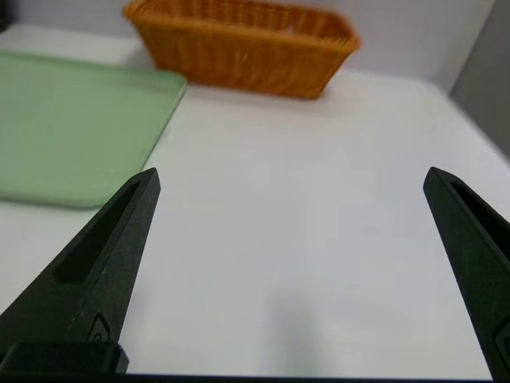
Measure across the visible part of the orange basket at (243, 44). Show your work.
Real span: about 24.9 cm
Opposite edges: (136, 28), (345, 58)
Span in the image = sqrt((345 - 136)^2 + (58 - 28)^2) = 211 px
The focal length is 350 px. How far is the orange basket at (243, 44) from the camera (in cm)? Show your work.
Depth = focal length * real span / span in the image = 350 * 24.9 / 211 = 41.3 cm
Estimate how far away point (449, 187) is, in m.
0.10
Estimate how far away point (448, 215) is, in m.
0.10
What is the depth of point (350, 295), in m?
0.23
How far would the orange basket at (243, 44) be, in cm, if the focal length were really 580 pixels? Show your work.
Depth = focal length * real span / span in the image = 580 * 24.9 / 211 = 68.4 cm
